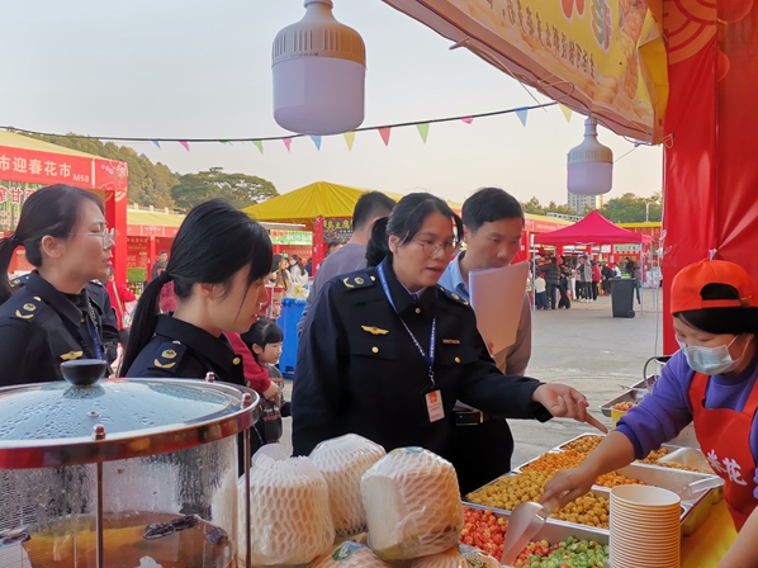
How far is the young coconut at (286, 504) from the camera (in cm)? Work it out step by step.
Edges: (288, 456), (287, 565)
True size ≈ 14.2 cm
Size in pixels = √((288 - 287)² + (565 - 456)²) = 109 px
Focal length ≈ 760 px
Distance from the camera = focal length · true size / size in pixels = 760 · 14.2 / 109 = 99.0 cm
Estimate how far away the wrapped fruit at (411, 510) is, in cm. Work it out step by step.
Edges: (413, 446), (413, 559)
True size ≈ 14.3 cm
Size in pixels = 559 - 446 = 113 px
Distance from the camera = focal length · true size / size in pixels = 760 · 14.3 / 113 = 96.2 cm
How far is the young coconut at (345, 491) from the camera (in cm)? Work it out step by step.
Edges: (347, 434), (347, 536)
True size ≈ 15.0 cm
Size in pixels = 536 - 434 = 102 px
Distance from the camera = focal length · true size / size in pixels = 760 · 15.0 / 102 = 111.8 cm
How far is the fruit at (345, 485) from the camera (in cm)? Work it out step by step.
Edges: (347, 434), (347, 536)
True size ≈ 15.1 cm
Size in pixels = 536 - 434 = 102 px
Distance from the camera = focal length · true size / size in pixels = 760 · 15.1 / 102 = 112.5 cm
